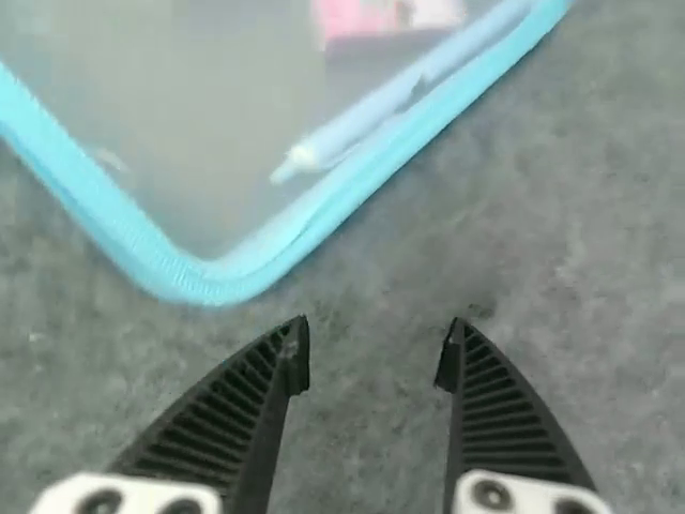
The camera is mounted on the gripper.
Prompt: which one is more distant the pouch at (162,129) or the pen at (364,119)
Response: Of the pair the pouch at (162,129) and the pen at (364,119), the one farther out is the pen.

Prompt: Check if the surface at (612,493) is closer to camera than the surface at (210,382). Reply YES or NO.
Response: NO.

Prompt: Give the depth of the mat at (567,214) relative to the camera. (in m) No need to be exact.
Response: Judging by eye, the mat at (567,214) is 0.22 m from the camera.

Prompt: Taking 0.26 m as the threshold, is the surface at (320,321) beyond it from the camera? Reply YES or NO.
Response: NO.

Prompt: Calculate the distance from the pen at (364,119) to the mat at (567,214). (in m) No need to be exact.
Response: The real-world distance between the pen at (364,119) and the mat at (567,214) is approximately 0.10 m.

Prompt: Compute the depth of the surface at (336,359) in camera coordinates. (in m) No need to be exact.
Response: The photo places the surface at (336,359) at a depth of 0.17 m.

